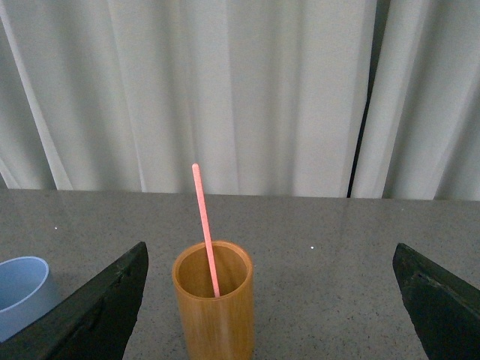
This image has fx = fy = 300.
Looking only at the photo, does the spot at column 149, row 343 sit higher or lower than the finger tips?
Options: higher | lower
lower
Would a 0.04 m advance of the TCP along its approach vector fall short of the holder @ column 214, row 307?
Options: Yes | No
Yes
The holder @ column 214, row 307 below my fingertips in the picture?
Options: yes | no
yes
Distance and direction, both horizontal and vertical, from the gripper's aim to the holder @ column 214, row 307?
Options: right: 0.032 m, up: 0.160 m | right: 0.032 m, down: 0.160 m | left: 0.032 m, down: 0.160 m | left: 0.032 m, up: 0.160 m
left: 0.032 m, down: 0.160 m
